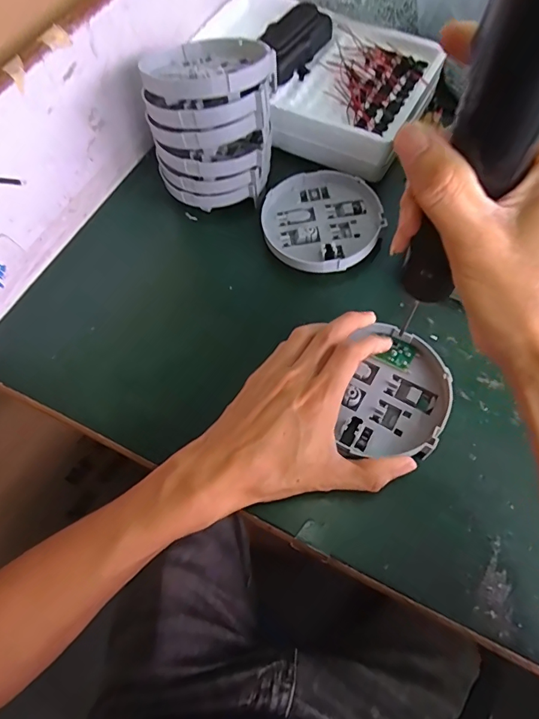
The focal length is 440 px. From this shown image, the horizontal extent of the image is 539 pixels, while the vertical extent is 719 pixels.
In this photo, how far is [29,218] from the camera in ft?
1.19

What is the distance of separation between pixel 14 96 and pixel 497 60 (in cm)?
31.0

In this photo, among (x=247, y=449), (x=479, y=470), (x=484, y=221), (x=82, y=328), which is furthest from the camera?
(x=82, y=328)

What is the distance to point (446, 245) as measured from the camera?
0.659 feet

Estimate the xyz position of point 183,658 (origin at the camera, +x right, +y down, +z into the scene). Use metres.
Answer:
(-0.086, 0.297, 0.441)

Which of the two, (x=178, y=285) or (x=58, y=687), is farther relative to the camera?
(x=58, y=687)

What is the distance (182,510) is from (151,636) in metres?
0.27

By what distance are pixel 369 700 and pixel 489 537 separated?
0.814 ft

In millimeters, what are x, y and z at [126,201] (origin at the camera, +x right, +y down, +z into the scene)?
(-151, -168, 468)

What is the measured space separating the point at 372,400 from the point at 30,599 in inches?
10.04

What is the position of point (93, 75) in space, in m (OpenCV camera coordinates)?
(-0.145, -0.234, 0.365)

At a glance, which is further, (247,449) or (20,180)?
(20,180)

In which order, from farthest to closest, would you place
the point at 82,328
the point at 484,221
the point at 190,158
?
the point at 82,328 → the point at 190,158 → the point at 484,221

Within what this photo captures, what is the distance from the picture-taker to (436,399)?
0.32 metres

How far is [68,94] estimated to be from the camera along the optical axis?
34.9 centimetres

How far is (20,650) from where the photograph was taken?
0.27m

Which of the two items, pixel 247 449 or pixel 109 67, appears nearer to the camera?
pixel 247 449

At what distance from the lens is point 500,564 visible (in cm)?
28.8

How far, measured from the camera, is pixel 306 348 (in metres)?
0.31

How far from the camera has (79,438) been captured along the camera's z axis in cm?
72.1

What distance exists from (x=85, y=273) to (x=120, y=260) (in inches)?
1.82

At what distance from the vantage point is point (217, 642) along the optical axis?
1.487ft

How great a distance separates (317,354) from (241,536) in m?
0.33
